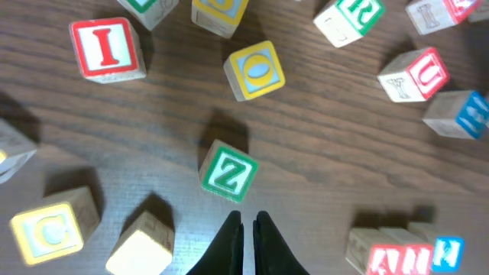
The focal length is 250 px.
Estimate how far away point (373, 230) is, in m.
0.223
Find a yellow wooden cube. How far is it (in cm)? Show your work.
Position in the image: (254, 72)
Endpoints: (245, 48), (262, 94)
Span in the image = sqrt((262 - 245)^2 + (94 - 48)^2) = 49 px
True span: about 3.1 cm
Distance from the camera = focal length * true span / span in the image = 250 * 3.1 / 49 = 15.8 cm
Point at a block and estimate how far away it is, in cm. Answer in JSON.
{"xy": [53, 228], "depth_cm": 13.9}
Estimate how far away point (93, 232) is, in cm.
15.9
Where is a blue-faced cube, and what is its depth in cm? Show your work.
Position in the image: (457, 113)
Endpoints: (455, 92), (455, 137)
Span in the image = 137 - 92 = 45 px
True span: about 3.9 cm
Distance from the camera = focal length * true span / span in the image = 250 * 3.9 / 45 = 21.7 cm
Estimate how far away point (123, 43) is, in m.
0.137
